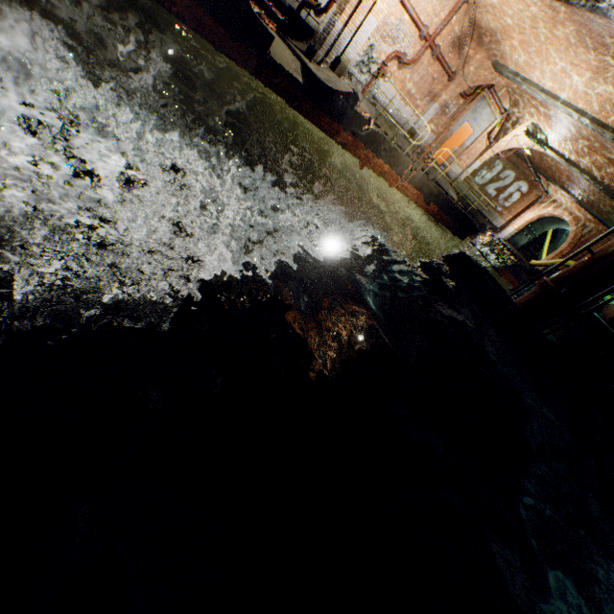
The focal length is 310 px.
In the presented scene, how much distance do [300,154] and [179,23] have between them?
5.01 meters

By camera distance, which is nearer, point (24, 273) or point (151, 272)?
point (24, 273)

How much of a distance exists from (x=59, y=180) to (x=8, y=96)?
225 cm

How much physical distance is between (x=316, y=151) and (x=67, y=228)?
8.43 meters

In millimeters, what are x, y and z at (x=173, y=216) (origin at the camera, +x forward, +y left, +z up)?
(9133, 3981, 2697)

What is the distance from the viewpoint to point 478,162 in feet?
57.4

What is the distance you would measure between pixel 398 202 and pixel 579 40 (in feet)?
25.5

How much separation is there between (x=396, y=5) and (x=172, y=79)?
325 inches

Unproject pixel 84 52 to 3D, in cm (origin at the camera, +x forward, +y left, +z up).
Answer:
(751, 543, 623)

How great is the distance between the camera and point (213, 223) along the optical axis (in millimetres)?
10125

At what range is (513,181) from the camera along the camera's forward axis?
24.5m

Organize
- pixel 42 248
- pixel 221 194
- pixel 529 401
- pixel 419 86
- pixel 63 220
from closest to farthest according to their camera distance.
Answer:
pixel 529 401, pixel 42 248, pixel 63 220, pixel 221 194, pixel 419 86

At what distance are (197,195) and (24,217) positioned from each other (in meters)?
4.73

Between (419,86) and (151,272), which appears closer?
(151,272)

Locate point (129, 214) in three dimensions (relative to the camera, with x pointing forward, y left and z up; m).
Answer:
(8.15, 4.70, 2.46)

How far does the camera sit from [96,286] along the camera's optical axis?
21.1ft

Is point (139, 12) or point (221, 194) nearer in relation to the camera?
point (139, 12)

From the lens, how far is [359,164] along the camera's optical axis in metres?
12.6

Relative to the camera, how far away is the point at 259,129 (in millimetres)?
10461

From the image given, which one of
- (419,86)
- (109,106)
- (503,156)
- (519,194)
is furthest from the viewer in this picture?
(519,194)

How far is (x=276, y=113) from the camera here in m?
10.2

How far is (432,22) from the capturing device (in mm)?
11375

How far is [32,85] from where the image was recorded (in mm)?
7543
